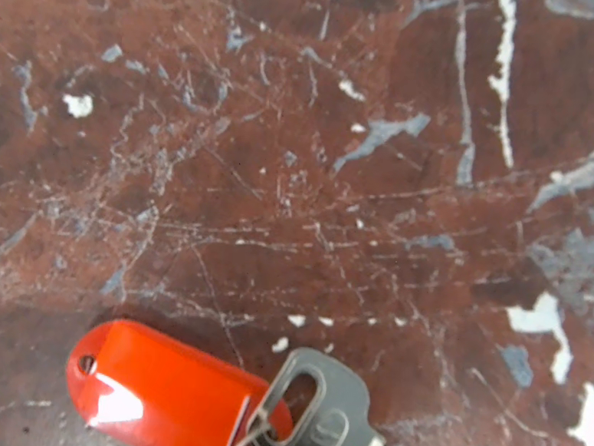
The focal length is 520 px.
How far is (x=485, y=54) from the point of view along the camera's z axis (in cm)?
11.4

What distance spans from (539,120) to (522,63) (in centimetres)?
1.2

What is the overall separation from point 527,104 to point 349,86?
0.125ft

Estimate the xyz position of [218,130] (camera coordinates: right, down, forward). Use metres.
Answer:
(-0.018, -0.019, 0.111)

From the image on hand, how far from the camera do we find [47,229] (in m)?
0.110

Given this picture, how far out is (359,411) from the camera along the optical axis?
0.113 metres

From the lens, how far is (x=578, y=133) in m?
0.115

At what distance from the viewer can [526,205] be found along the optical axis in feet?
0.379

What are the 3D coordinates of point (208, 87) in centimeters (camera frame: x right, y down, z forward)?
(-2.0, -2.8, 11.0)

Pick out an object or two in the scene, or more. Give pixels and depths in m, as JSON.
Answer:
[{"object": "key", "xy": [316, 431], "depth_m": 0.111}, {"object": "red-orange tag", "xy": [171, 401], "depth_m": 0.106}]

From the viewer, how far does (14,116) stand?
0.354 feet

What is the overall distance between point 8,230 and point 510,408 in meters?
0.114

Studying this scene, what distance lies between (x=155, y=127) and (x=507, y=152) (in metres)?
0.076

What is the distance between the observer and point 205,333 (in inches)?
4.43

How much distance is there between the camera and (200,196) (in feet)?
0.365
